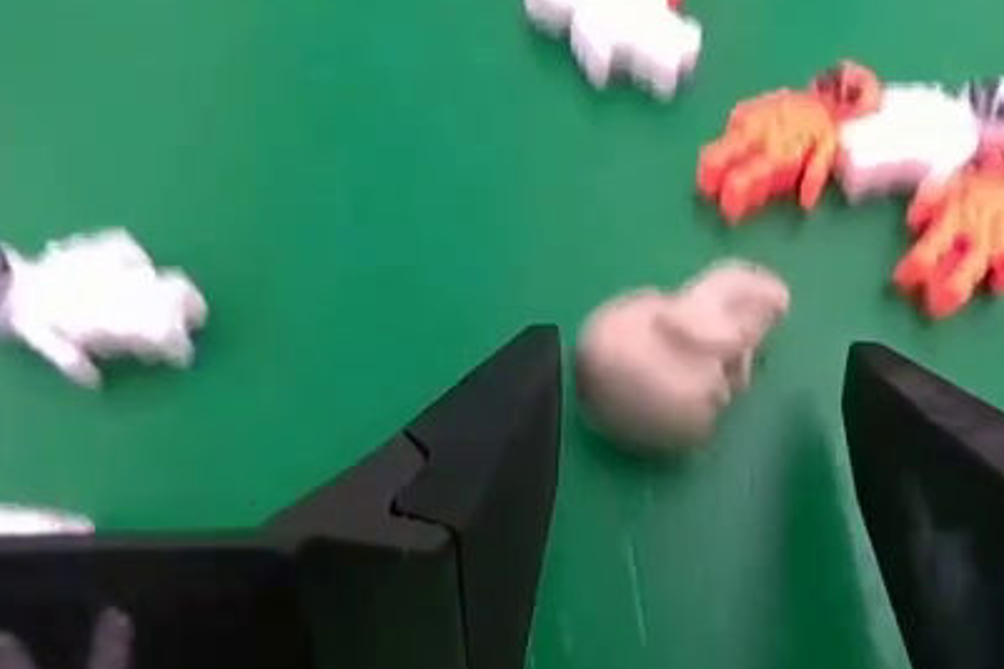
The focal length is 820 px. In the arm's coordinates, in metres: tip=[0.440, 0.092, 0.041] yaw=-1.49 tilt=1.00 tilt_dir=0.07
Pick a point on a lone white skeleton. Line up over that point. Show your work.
Lone white skeleton: pixel (66, 296)
Spot straight below the gripper: (701, 375)
Gap right in the picture ~ -0.091 m
Gap up in the picture ~ 0.011 m
Picture right, in the arm's axes = (cos(yaw), sin(yaw)) = (cos(-1.49), sin(-1.49)) = (0.081, -0.997)
Picture up, in the arm's axes = (-sin(yaw), cos(yaw)) = (0.997, 0.081)
Move = gap right * picture right + gap up * picture up = -0.091 * (0.081, -0.997) + 0.011 * (0.997, 0.081) = (0.004, 0.092) m
New position = tip + move = (0.440, 0.092) + (0.004, 0.092) = (0.444, 0.184) m
Length of the move = sqrt(0.004**2 + 0.092**2) = 0.092 m
Lined up already (within 0.02 m)? 0.092 >= 0.02, so no
